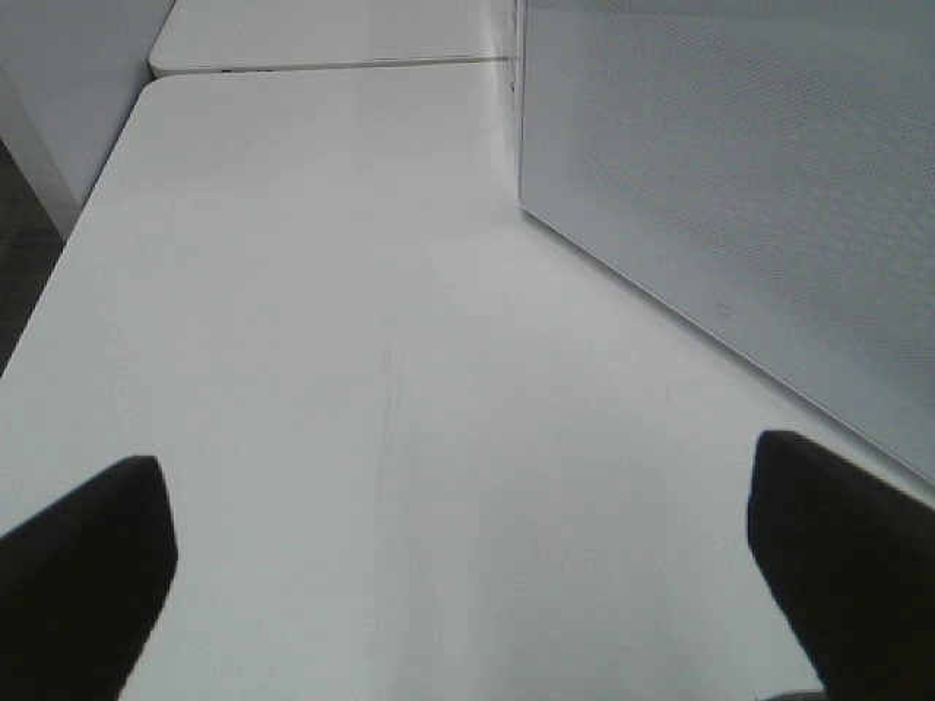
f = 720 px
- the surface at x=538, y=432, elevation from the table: 0.0 centimetres
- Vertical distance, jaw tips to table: 25.4 centimetres
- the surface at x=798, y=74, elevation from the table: 18.5 centimetres
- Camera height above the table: 36.5 centimetres
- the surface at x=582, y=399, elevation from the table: 0.0 centimetres
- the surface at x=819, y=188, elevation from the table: 13.8 centimetres
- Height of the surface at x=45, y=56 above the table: 10.1 centimetres
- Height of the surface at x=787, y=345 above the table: 2.9 centimetres
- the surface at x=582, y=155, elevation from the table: 8.2 centimetres
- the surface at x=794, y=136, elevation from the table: 15.6 centimetres
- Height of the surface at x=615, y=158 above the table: 9.3 centimetres
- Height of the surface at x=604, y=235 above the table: 3.0 centimetres
